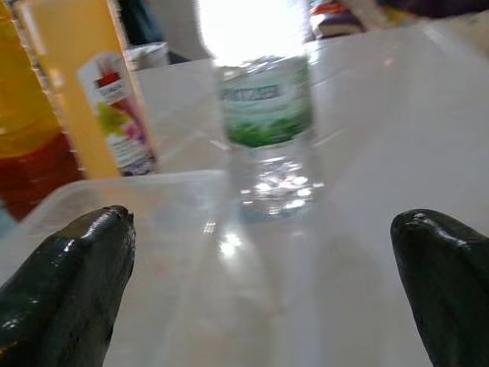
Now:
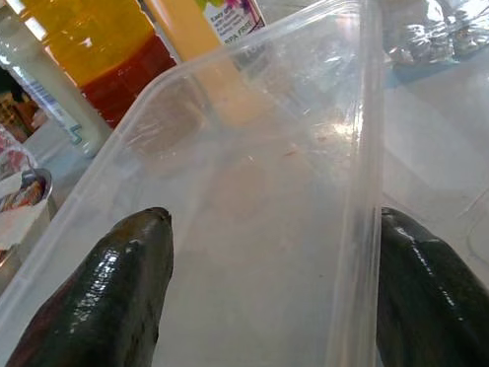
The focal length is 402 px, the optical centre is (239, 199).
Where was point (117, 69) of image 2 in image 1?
[23, 158]
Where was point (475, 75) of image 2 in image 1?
[287, 230]
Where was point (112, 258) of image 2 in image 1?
on the gripper
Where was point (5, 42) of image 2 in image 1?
out of view
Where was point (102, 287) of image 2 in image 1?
on the gripper
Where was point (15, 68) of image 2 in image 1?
out of view
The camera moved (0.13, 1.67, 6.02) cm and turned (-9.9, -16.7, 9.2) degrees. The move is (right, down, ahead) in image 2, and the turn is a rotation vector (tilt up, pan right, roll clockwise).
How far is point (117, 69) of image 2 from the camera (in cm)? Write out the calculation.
In image 1: (23, 158)
Lens distortion: small
With the camera's turn undone = (23, 158) rotated by (9.9, 16.7, -9.2) degrees = (145, 118)
Parallax in y = 118 - 69 = 49 px
Pixels from centre = 118 - 199 = -81 px
Depth = (focal length * move down - pixels from centre * move ahead) / parallax = (402 * 1.67 - (-81) * 6.02) / 49 = (671.34 - (-487.62)) / 49 = 1158.96 / 49 = 23.7 cm
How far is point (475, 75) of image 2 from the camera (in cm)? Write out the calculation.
In image 1: (287, 230)
Lens distortion: small
With the camera's turn undone = (287, 230) rotated by (9.9, 16.7, -9.2) degrees = (413, 141)
Parallax in y = 141 - 75 = 66 px
Pixels from centre = 141 - 199 = -58 px
Depth = (focal length * move down - pixels from centre * move ahead) / parallax = (402 * 1.67 - (-58) * 6.02) / 66 = (671.34 - (-349.16)) / 66 = 1020.5 / 66 = 15.5 cm
